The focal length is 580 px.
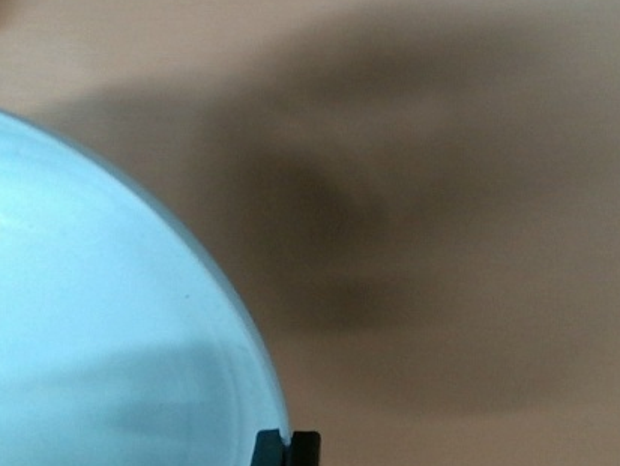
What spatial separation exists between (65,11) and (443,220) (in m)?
0.20

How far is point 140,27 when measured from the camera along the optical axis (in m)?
0.27

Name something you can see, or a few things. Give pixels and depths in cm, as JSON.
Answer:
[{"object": "blue plate", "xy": [24, 367], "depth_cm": 19.3}]

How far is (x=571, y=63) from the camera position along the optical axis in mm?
224

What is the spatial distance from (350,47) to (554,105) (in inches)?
3.41

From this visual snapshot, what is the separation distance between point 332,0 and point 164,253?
0.445ft

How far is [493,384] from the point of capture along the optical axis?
28.4 centimetres

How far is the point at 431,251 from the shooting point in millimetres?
267

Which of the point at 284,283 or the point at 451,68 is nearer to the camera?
the point at 451,68

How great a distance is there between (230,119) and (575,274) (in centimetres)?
17.0

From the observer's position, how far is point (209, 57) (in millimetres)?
263

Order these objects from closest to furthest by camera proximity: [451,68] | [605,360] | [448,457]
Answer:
[451,68] < [605,360] < [448,457]

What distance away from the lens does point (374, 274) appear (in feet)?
0.92

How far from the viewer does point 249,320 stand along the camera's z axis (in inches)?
6.13

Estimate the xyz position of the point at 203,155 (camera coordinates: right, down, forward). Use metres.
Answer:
(-0.051, -0.037, 0.281)

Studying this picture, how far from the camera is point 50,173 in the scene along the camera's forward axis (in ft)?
0.54

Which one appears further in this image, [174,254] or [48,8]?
[48,8]

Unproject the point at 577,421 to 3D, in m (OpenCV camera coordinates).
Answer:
(0.132, 0.093, 0.279)
